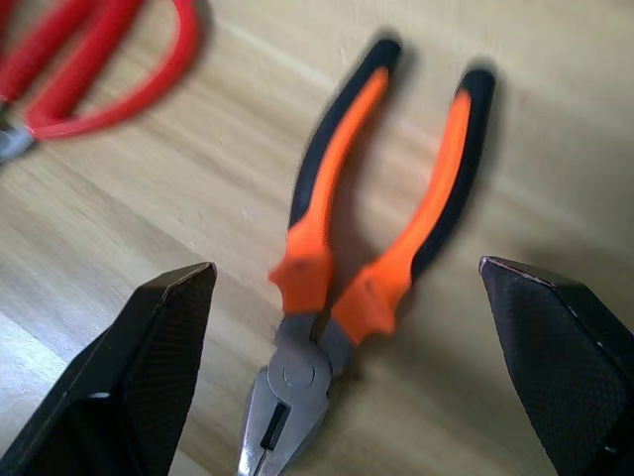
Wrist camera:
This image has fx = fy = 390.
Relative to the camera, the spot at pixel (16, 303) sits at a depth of 0.141 m.
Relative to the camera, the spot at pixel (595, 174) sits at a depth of 0.135 m.
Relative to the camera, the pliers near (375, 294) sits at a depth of 0.117 m.
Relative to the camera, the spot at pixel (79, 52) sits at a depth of 0.150 m.
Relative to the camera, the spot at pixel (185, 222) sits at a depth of 0.143 m.
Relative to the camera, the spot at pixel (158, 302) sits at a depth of 0.070 m.
